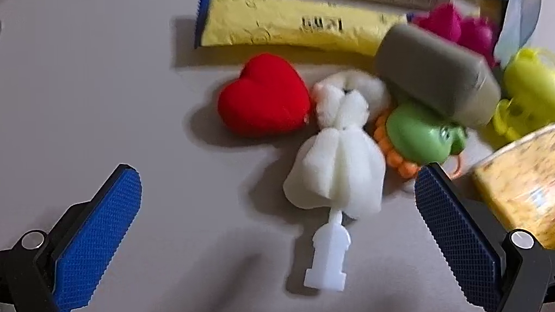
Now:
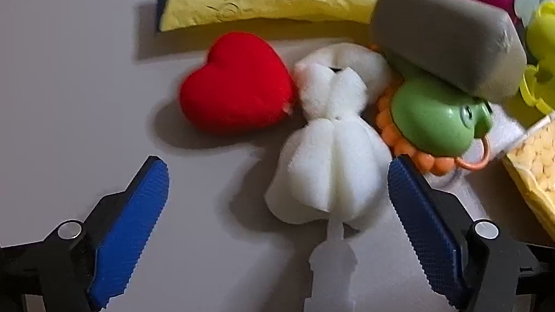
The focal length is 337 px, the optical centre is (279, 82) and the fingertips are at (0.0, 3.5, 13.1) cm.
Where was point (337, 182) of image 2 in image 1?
[339, 178]
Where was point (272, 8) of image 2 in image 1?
[296, 37]
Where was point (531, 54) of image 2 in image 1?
[506, 91]
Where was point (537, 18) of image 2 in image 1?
[514, 62]
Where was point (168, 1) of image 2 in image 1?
[208, 20]
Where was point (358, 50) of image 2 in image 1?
[365, 77]
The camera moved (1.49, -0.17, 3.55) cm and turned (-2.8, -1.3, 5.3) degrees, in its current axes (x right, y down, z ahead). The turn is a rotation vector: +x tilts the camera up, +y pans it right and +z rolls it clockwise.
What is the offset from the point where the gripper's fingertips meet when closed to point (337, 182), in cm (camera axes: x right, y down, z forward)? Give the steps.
In image 1: (339, 178)
Lens distortion: small
Corrected for the turn = (339, 178) rotated by (2.8, 1.3, -5.3) degrees = (354, 155)
Disparity in y = 155 − 182 = -27 px
Pixels from centre = 155 − 82 = 73 px
Depth = (focal length × move down − pixels from centre × move ahead) / disparity = (337 × (-0.17) − 73 × 3.55) / (-27) = (-57.29 − 259.15) / (-27) = -316.44 / (-27) = 11.7 cm
Right of the camera ≈ 2.1 cm
Down from the camera ≈ 3.6 cm
Offset = (right, down, depth) − fingertips = (2.1, 3.6, 11.7) − (0.0, 3.5, 13.1) = (2.1, 0.1, -1.4) cm
Between the fingers? maybe
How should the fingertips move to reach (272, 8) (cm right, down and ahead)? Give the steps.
In image 1: (296, 37)
Lens distortion: small
Corrected for the turn = (296, 37) rotated by (2.8, 1.3, -5.3) degrees = (299, 18)
Disparity in x = 299 − 272 = 27 px
Pixels from centre = 299 − 279 = 20 px
Depth = (focal length × move right − pixels from centre × move ahead) / disparity = (337 × 1.49 − 20 × 3.55) / 27 = (502.13 − 71) / 27 = 431.13 / 27 = 16.0 cm
Right of the camera = (x − centre x) × depth / focal length = (272 − 279) × 16.0 / 337 = -0.3 cm
Down from the camera = (y − centre y) × depth / focal length = (8 − 82) × 16.0 / 337 = -3.5 cm
Offset = (right, down, depth) − fingertips = (-0.3, -3.5, 16.0) − (0.0, 3.5, 13.1) = (-0.3, -7.0, 2.9) cm
Between the fingers? no
